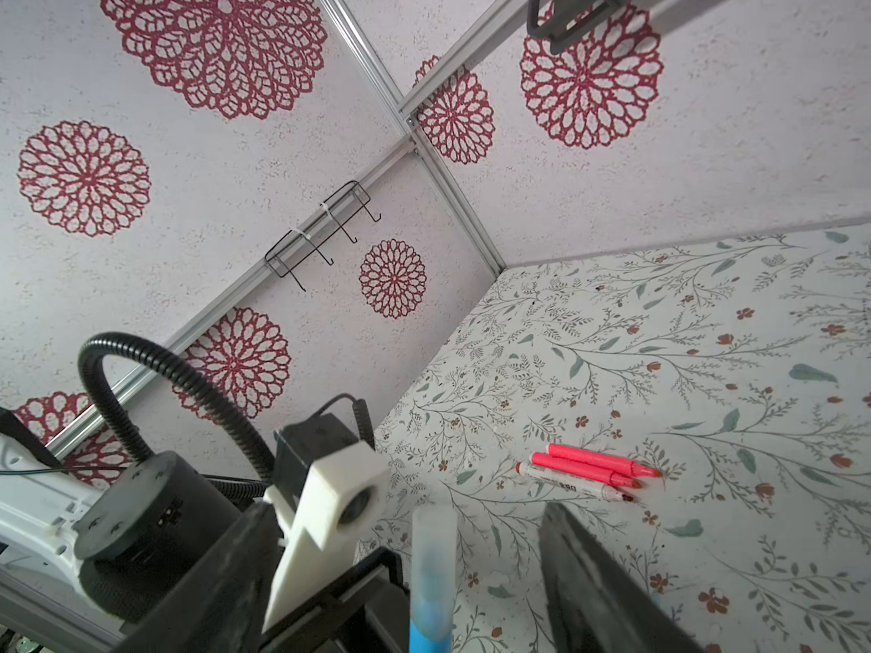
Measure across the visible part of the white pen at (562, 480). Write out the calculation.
Physical span ≈ 12.4 cm
Edge pixels: (515, 467), (633, 500)
Apparent span = sqrt((633 - 515)^2 + (500 - 467)^2) = 123 px
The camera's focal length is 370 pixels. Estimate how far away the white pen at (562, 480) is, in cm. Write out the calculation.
Depth = focal length * physical span / apparent span = 370 * 12.4 / 123 = 37.3 cm
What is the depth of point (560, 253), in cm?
81.0
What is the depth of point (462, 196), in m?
0.905
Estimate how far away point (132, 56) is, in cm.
62.0
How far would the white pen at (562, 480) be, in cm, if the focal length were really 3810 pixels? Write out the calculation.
Depth = focal length * physical span / apparent span = 3810 * 12.4 / 123 = 384.1 cm
